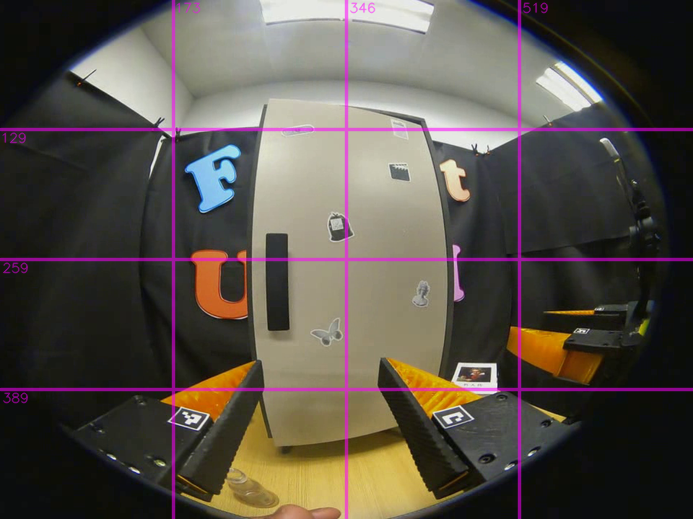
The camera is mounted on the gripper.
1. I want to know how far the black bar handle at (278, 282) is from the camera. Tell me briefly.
Roughly 329 millimeters.
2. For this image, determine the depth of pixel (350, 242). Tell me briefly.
367 millimeters or so.
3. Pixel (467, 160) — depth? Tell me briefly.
Looks like 975 millimeters.
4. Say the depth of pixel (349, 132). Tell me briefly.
That's 390 millimeters.
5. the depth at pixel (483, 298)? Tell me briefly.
About 868 millimeters from the camera.
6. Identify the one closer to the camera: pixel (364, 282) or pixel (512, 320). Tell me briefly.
Closer: pixel (364, 282)
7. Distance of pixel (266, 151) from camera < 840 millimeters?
Yes
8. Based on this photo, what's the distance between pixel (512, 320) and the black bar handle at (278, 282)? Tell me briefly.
Estimated: 1034 millimeters.
